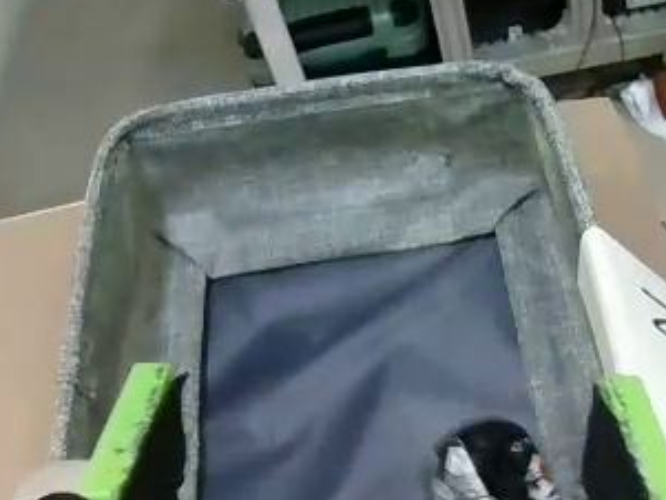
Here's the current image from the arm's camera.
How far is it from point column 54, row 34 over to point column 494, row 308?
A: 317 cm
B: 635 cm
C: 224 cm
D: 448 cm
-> C
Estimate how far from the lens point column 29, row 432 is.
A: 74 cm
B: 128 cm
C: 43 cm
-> C
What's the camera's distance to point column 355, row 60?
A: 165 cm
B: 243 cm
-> A
